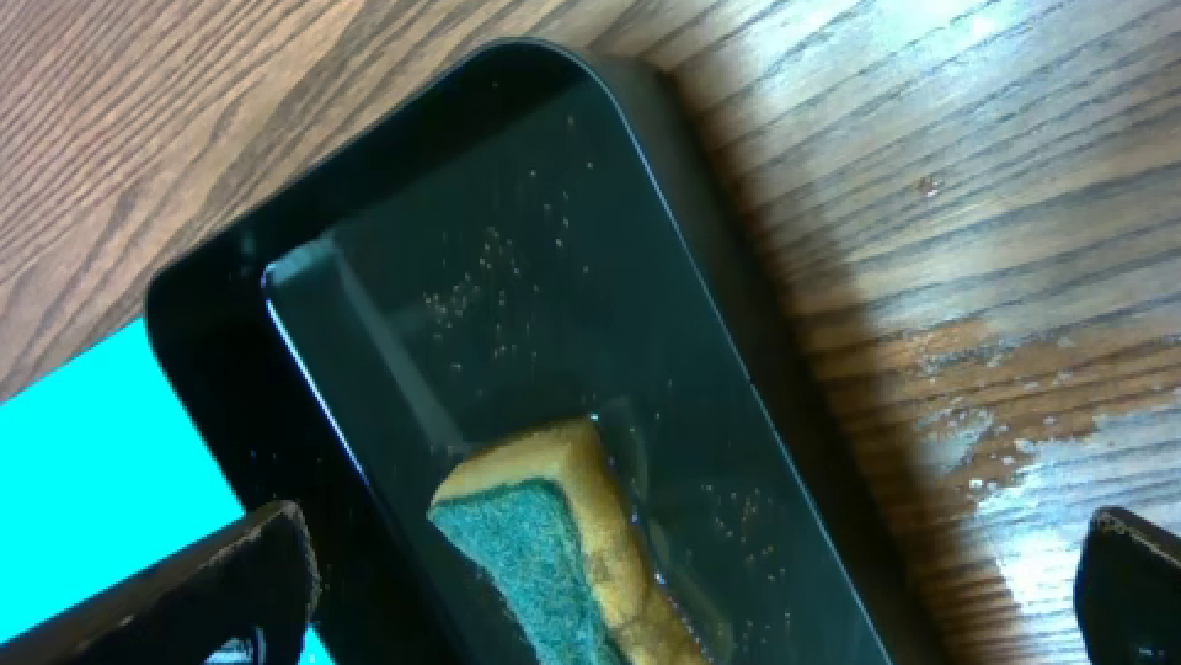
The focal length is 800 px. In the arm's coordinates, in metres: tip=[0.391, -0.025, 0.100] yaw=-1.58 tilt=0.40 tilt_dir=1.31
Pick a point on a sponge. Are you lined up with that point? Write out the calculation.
Sponge: at (527, 513)
Where the gripper would land: (863, 268)
Offset right in the image ≈ -0.078 m
Offset up in the image ≈ -0.070 m
Image right, in the arm's axes = (cos(yaw), sin(yaw)) = (cos(-1.58), sin(-1.58)) = (-0.009, -1.000)
Image up, in the arm's axes = (-sin(yaw), cos(yaw)) = (1.000, -0.009)
Move = offset right × image right + offset up × image up = -0.078 × (-0.009, -1.000) + (-0.070) × (1.000, -0.009) = (-0.069, 0.079) m
Target = tip + move = (0.391, -0.025) + (-0.069, 0.079) = (0.322, 0.054) m
Distance to move = √((-0.069)² + 0.079²) = 0.105 m
Lined up (within 0.02 m)? 0.105 ≥ 0.02, so no
